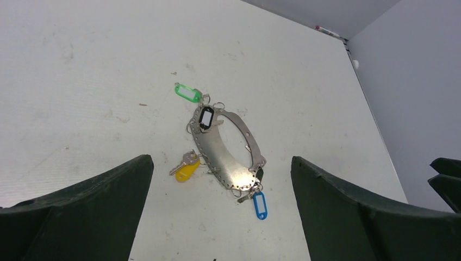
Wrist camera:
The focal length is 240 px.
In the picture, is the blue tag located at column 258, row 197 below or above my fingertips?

below

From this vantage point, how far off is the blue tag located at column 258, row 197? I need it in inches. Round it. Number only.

16

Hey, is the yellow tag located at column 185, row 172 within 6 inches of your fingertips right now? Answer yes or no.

no

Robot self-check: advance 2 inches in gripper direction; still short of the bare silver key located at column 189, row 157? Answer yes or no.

yes

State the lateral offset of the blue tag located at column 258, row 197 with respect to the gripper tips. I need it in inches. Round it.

2 right

